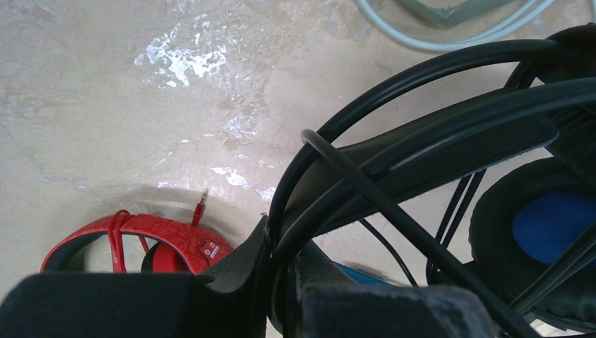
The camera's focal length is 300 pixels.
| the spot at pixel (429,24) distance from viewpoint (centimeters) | 27.0 |
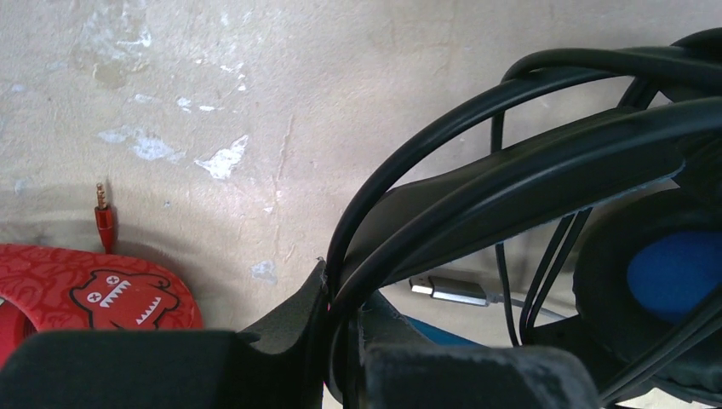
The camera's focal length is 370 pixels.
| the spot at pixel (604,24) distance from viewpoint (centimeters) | 16.8 |
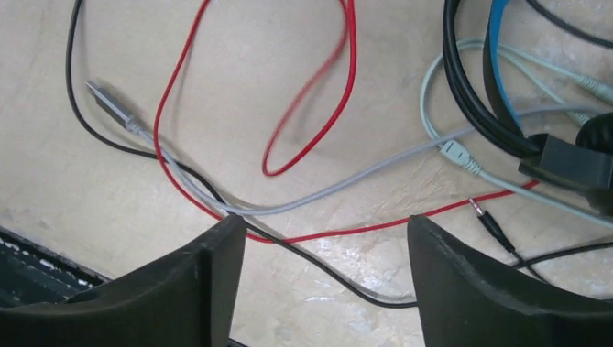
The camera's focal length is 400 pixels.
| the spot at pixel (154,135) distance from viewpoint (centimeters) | 31.8 |
